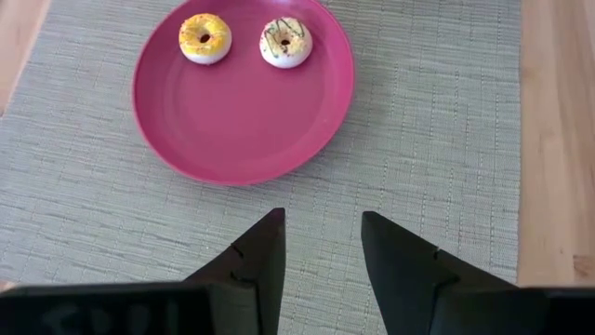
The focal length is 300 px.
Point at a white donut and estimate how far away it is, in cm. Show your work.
Location: (285, 37)
Edge pixels: (259, 42), (311, 42)
Apparent size = 311 - 259 = 52 px
True size ~ 4.9 cm
Depth = focal length * true size / apparent size = 300 * 4.9 / 52 = 28.3 cm
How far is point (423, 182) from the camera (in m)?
0.261
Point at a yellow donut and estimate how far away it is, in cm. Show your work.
Location: (205, 33)
Edge pixels: (178, 39), (231, 39)
Apparent size = 231 - 178 = 53 px
True size ~ 4.9 cm
Depth = focal length * true size / apparent size = 300 * 4.9 / 53 = 27.7 cm
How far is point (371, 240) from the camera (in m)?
0.095
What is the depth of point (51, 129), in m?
0.299
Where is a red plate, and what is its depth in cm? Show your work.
Location: (238, 117)
Edge pixels: (133, 92), (351, 92)
Apparent size = 351 - 133 = 218 px
True size ~ 19.9 cm
Depth = focal length * true size / apparent size = 300 * 19.9 / 218 = 27.4 cm
